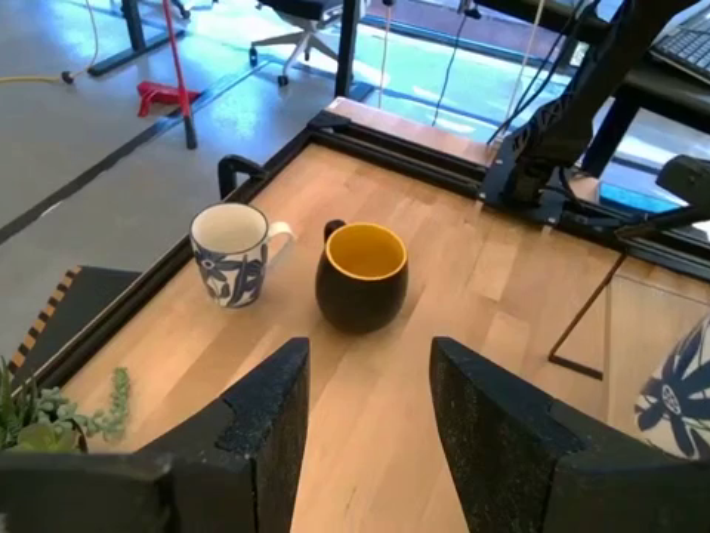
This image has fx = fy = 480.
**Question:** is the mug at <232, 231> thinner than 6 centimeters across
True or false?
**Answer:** false

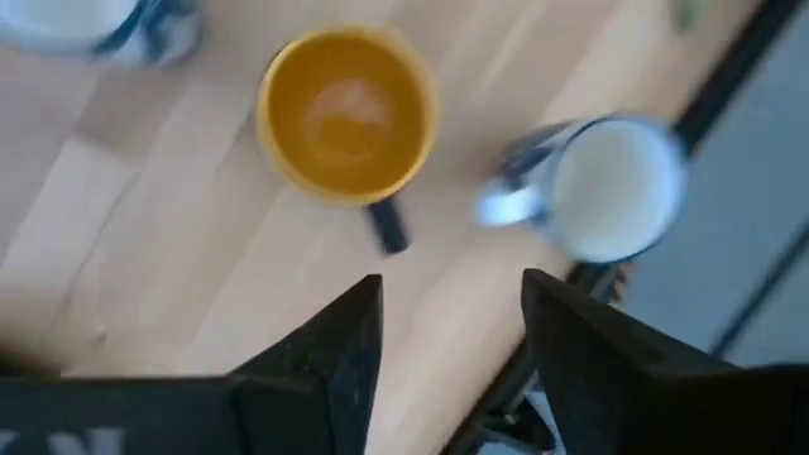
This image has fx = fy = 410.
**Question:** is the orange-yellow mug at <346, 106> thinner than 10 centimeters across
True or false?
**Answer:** true

